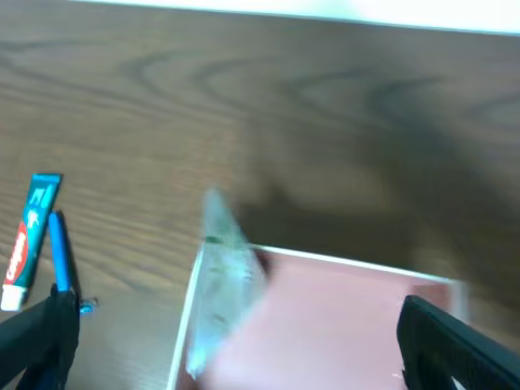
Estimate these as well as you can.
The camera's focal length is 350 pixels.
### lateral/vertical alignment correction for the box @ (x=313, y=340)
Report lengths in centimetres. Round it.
Right 7 centimetres; down 19 centimetres.

